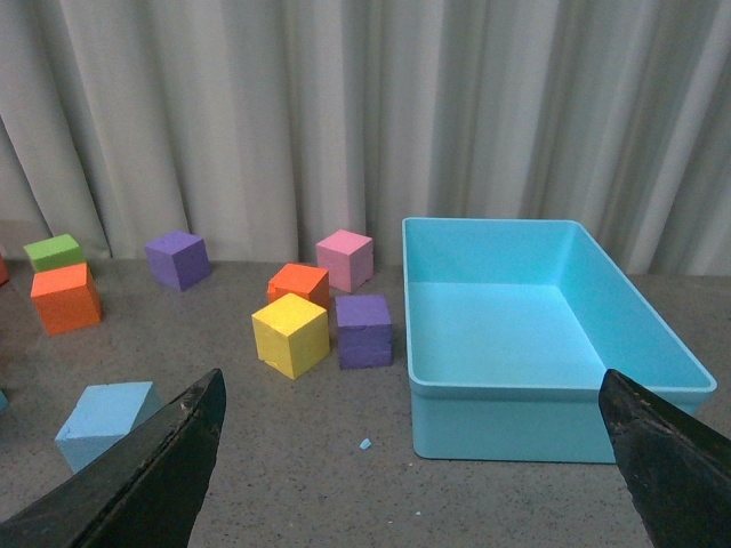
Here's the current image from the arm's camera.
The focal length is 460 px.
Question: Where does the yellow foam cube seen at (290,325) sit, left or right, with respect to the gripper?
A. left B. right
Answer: A

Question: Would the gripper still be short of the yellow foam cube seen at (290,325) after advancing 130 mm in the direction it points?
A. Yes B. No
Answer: A

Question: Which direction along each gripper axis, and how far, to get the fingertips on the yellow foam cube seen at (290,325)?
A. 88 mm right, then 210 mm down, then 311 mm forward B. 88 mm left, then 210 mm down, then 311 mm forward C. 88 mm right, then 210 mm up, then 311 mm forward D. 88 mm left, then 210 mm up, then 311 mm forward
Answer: B

